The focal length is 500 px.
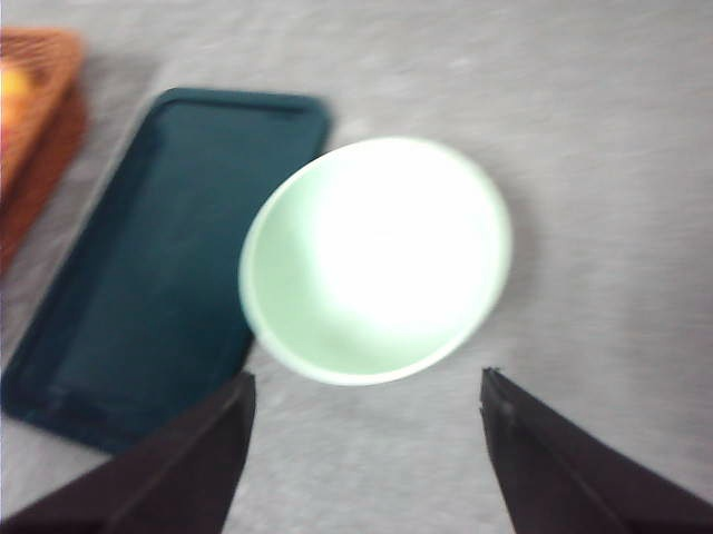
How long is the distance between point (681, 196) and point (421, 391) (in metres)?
0.185

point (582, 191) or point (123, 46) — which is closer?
point (582, 191)

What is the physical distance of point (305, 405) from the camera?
0.291m

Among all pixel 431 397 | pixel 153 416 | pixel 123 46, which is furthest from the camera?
pixel 123 46

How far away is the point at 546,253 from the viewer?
294mm

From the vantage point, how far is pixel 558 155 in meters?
0.318

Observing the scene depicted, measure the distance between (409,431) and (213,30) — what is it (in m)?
0.375

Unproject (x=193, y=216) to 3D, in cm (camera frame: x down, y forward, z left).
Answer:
(-3.5, 35.9, 12.3)

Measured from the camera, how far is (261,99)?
38.5 cm

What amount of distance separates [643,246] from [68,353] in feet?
1.189

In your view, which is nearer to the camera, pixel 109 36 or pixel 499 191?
pixel 499 191

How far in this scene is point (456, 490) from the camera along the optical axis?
256mm

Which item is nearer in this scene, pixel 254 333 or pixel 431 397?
pixel 431 397

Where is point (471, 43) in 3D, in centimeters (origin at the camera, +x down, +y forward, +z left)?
(-16.2, 37.0, -7.7)

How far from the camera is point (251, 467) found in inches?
11.14

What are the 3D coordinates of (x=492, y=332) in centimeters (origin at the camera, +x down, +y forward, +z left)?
(3.7, 28.4, -7.1)

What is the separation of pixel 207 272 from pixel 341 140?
0.431 ft

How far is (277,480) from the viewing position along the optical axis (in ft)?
0.909

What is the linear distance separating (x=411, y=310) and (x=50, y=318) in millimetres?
250

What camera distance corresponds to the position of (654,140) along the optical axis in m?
0.307

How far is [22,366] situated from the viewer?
1.109 feet

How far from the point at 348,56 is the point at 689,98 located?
236 mm

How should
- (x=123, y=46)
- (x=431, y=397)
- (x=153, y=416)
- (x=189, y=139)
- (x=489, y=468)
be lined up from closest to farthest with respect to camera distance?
(x=489, y=468), (x=431, y=397), (x=153, y=416), (x=189, y=139), (x=123, y=46)
